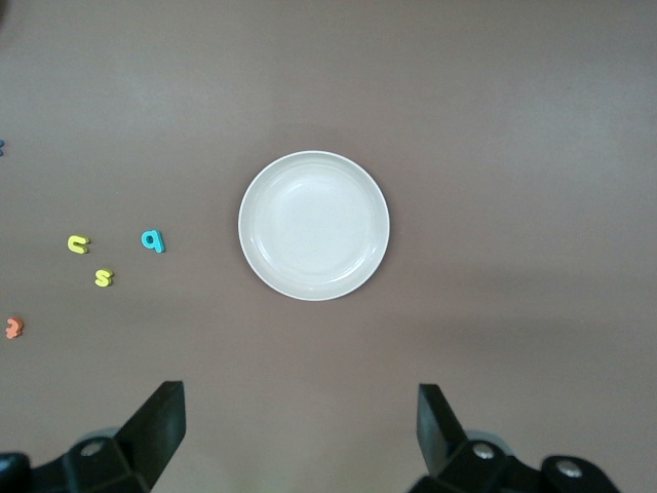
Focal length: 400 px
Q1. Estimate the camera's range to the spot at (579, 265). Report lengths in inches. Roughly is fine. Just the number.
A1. 21

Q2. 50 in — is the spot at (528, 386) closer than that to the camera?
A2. yes

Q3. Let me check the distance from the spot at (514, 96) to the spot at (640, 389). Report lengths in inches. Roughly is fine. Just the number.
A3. 18

